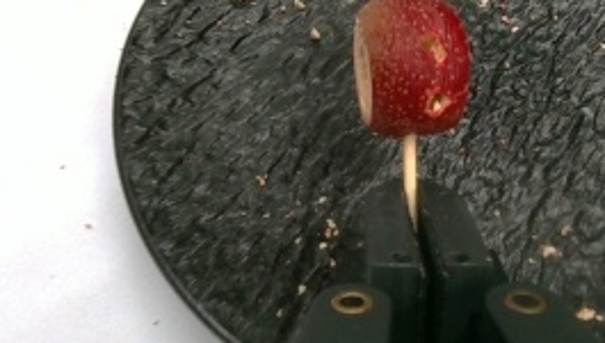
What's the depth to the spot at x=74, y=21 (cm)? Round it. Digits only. 20
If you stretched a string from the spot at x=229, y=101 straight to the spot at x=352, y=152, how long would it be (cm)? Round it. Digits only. 4
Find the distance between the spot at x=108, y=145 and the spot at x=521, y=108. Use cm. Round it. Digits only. 14
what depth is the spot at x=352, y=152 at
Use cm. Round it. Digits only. 16
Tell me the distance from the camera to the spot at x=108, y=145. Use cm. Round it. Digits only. 18
